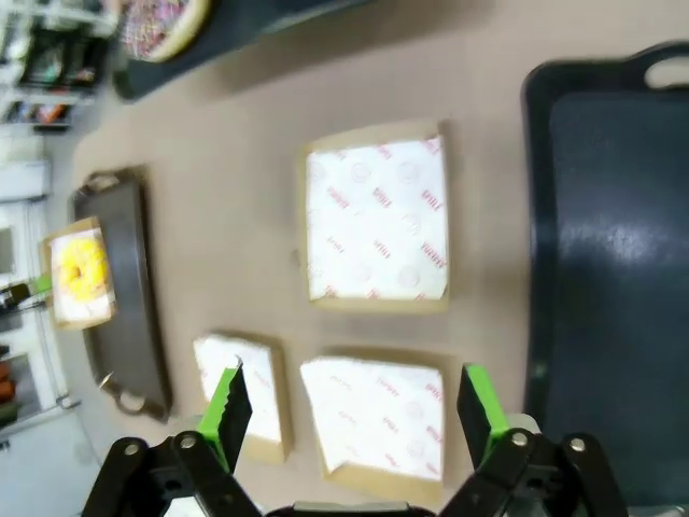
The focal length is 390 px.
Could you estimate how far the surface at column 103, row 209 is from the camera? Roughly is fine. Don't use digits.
Twenty-three inches
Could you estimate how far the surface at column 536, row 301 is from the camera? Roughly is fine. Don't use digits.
Ten inches
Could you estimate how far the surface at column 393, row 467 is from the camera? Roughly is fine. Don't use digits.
Fourteen inches
